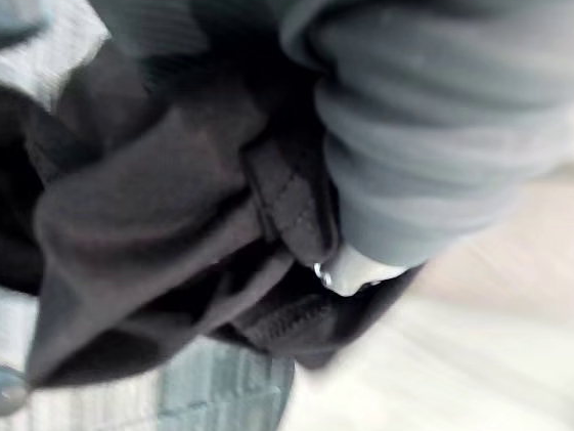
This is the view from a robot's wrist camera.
Find the distance between the point at (x=394, y=186) and the camera.
The scene depth at the point at (x=394, y=186) is 72 mm.
Find the distance between the point at (x=384, y=122) and the camera.
The scene depth at the point at (x=384, y=122) is 64 mm.
Find the distance between the point at (x=359, y=140) and the camera.
The scene depth at the point at (x=359, y=140) is 67 mm.
Find the distance between the point at (x=500, y=212) and the camera.
The scene depth at the point at (x=500, y=212) is 79 mm.
Find the distance between the point at (x=364, y=67) and the camera.
The scene depth at the point at (x=364, y=67) is 60 mm.
Find the distance between the point at (x=464, y=188) and the camera.
The scene depth at the point at (x=464, y=188) is 70 mm.
Checking: how far is the point at (x=501, y=185) from my camera right now?
Relative to the camera, the point at (x=501, y=185) sits at a depth of 71 mm.
